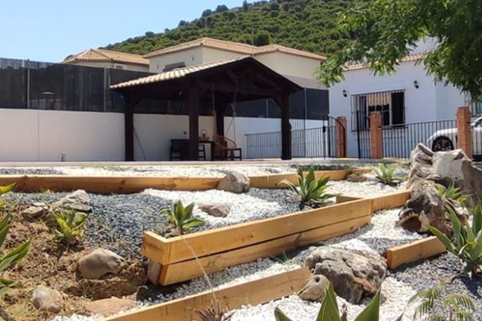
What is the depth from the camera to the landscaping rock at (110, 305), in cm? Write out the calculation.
Edge pixels: (85, 311), (136, 301)
True span parallel to the image plane ≈ 30.6 cm
Span in pixels = √((136 − 85)² + (311 − 301)²) = 52 px
Focal length ≈ 570 px
Depth = focal length × true span ÷ span in pixels = 570 × 30.6 ÷ 52 = 335.4 cm
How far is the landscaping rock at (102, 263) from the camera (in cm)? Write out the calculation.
Edge pixels: (76, 273), (121, 256)
True span parallel to the image plane ≈ 30.2 cm
Span in pixels = √((121 − 76)² + (273 − 256)²) = 48 px
Depth = focal length × true span ÷ span in pixels = 570 × 30.2 ÷ 48 = 358.6 cm
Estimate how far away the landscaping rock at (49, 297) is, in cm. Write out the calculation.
Edge pixels: (30, 299), (64, 299)
True span parallel to the image plane ≈ 19.5 cm
Span in pixels = 64 − 30 = 34 px
Depth = focal length × true span ÷ span in pixels = 570 × 19.5 ÷ 34 = 326.9 cm
